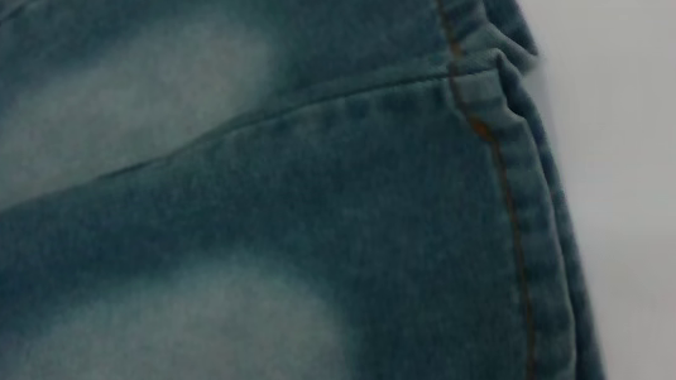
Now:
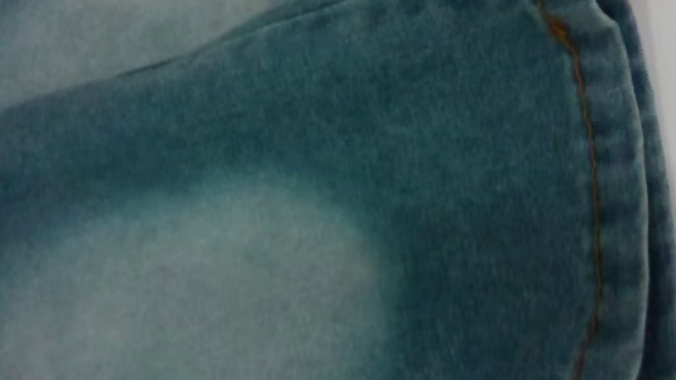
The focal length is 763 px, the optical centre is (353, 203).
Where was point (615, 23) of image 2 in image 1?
[524, 119]
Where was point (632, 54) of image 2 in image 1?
[539, 142]
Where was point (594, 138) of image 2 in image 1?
[515, 211]
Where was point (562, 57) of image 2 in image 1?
[484, 147]
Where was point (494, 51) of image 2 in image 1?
[429, 144]
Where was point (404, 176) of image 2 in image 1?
[360, 253]
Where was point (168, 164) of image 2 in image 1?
[150, 254]
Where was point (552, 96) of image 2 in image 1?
[479, 181]
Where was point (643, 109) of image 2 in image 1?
[552, 185]
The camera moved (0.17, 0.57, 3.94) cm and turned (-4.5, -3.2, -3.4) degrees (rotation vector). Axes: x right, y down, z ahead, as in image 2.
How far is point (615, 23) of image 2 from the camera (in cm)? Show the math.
In image 1: (524, 119)
Lens distortion: small
With the camera's turn undone = (524, 119) rotated by (4.5, 3.2, 3.4) degrees = (578, 68)
Shift in y = 68 − 23 = 45 px
Pixels from centre = 68 − 203 = -135 px
Depth = (focal length × move down − pixels from centre × move ahead) / shift = (763 × 0.57 − (-135) × 3.94) / 45 = (434.91 − (-531.9)) / 45 = 966.81 / 45 = 21.5 cm
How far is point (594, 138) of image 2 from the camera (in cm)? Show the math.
In image 1: (515, 211)
Lens distortion: small
With the camera's turn undone = (515, 211) rotated by (4.5, 3.2, 3.4) degrees = (561, 162)
Shift in x = 561 − 594 = -33 px
Pixels from centre = 561 − 353 = 208 px
Depth = (focal length × move right − pixels from centre × move ahead) / shift = (763 × 0.17 − 208 × 3.94) / (-33) = (129.71 − 819.52) / (-33) = -689.81 / (-33) = 20.9 cm
